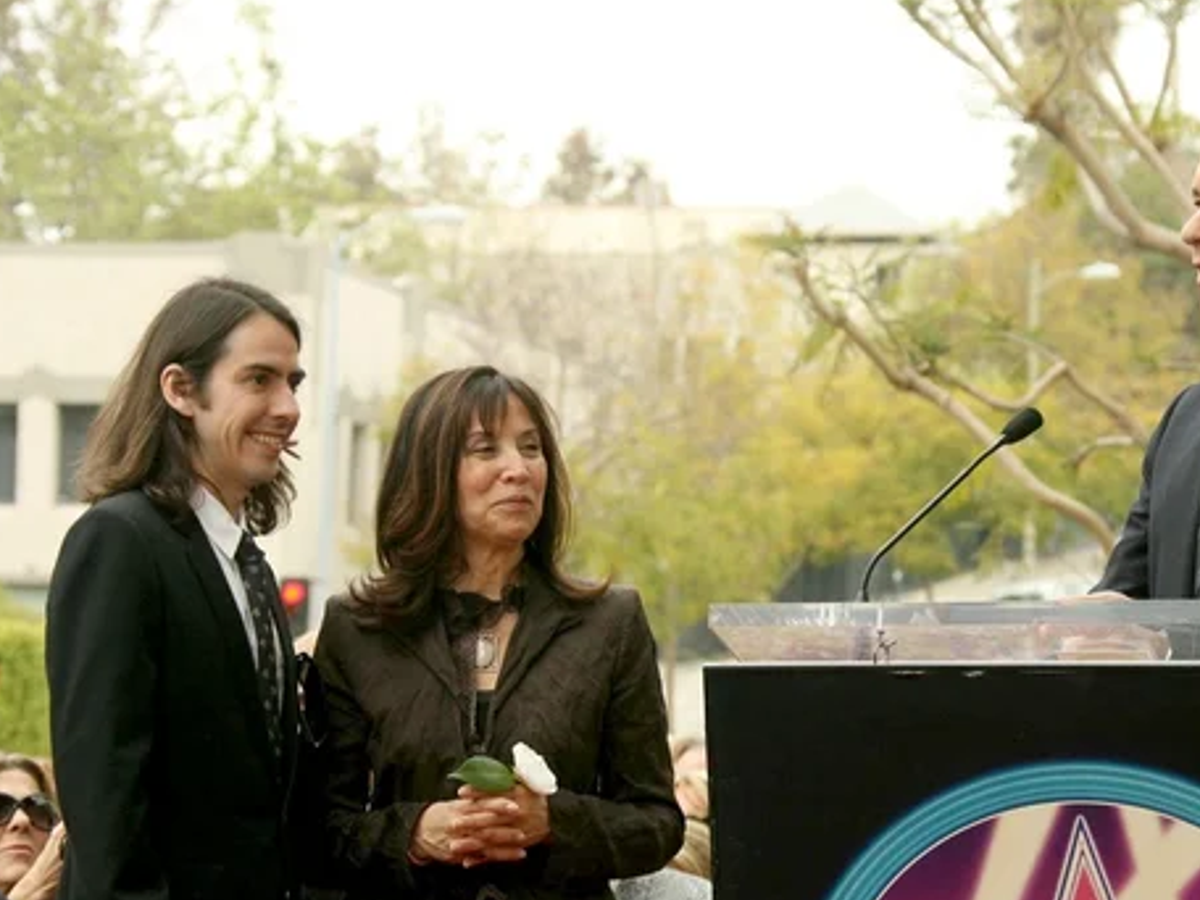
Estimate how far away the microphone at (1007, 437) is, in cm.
453.1
